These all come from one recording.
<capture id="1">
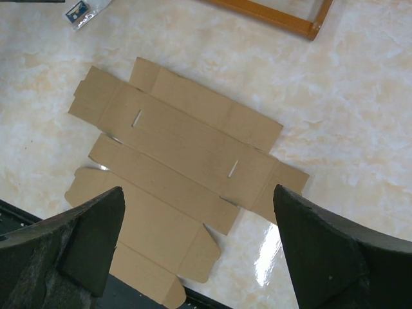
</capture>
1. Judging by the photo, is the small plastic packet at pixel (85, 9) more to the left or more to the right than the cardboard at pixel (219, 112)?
left
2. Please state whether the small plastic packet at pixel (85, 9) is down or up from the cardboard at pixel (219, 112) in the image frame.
up
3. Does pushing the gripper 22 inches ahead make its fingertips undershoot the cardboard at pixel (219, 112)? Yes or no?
no
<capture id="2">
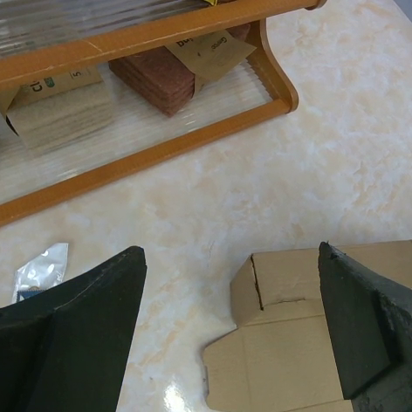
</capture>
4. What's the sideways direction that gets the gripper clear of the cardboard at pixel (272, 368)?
left
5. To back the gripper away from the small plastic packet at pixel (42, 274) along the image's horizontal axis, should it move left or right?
right
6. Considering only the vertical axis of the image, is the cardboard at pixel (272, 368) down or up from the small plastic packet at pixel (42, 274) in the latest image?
down
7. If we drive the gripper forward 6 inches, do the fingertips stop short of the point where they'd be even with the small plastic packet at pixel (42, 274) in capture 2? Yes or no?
no
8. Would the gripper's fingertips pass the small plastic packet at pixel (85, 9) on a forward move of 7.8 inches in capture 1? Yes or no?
no
